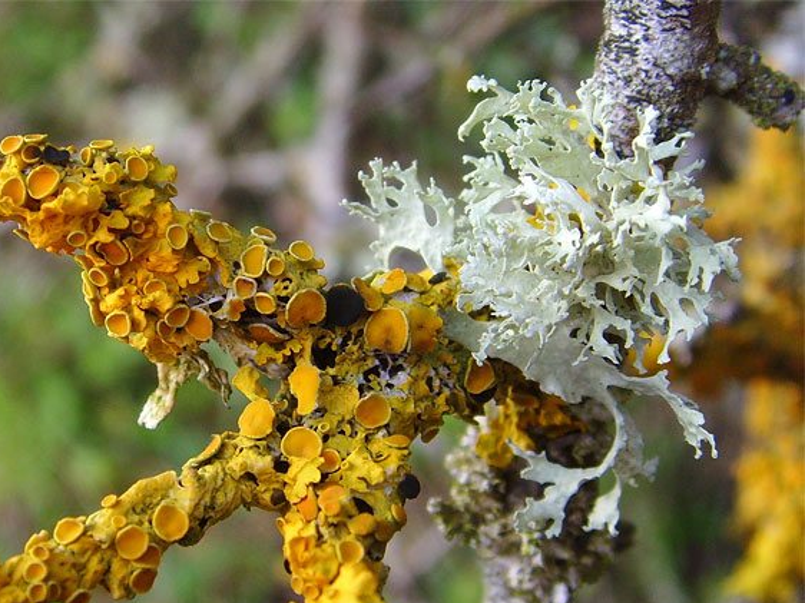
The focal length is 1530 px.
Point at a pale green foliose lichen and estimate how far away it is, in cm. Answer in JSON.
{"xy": [563, 262], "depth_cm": 12.2}
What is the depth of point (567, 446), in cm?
13.3
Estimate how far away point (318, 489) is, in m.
0.116
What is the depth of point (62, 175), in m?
0.116
